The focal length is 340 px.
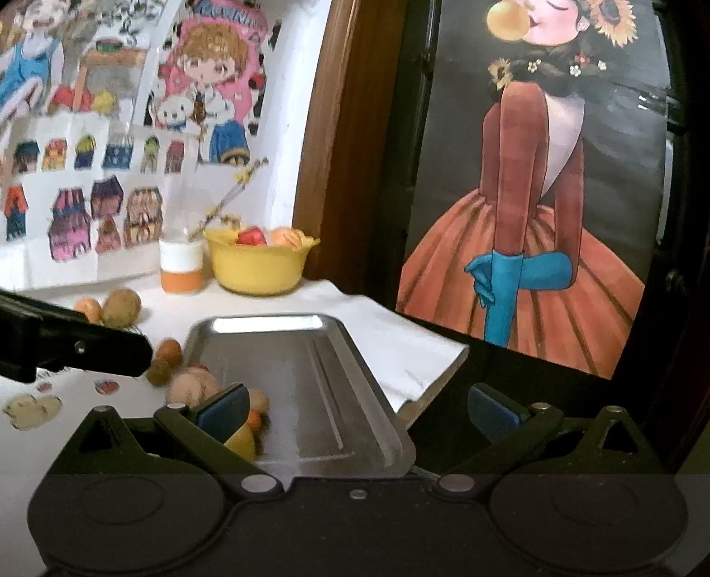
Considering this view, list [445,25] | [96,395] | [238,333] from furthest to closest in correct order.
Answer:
1. [445,25]
2. [238,333]
3. [96,395]

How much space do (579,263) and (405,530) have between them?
2.540 feet

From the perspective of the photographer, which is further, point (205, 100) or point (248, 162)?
point (248, 162)

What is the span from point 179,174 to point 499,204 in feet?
2.199

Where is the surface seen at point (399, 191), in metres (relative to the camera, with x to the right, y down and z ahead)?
(0.111, -0.245, 0.819)

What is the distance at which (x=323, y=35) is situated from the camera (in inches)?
24.03

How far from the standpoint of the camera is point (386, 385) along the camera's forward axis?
0.376m

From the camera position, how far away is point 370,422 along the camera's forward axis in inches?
11.34

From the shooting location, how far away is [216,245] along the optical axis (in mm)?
535

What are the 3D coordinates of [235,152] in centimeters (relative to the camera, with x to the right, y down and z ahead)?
(-24.3, -28.0, 62.1)

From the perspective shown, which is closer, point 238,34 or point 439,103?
point 238,34

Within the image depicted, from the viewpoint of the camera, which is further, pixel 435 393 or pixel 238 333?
pixel 238 333

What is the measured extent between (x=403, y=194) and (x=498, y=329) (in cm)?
40.3

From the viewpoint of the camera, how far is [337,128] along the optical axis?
0.648 metres

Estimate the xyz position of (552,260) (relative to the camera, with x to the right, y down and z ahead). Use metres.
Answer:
(0.440, -0.068, 0.663)

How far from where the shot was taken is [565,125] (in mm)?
586

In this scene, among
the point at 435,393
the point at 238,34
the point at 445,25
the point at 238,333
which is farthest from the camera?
the point at 445,25

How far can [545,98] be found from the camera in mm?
594

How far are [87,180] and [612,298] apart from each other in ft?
3.389

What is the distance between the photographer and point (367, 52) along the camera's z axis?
0.642 metres

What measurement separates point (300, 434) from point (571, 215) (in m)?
0.697

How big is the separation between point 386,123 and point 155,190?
57.1 cm

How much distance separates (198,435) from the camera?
6.9 cm
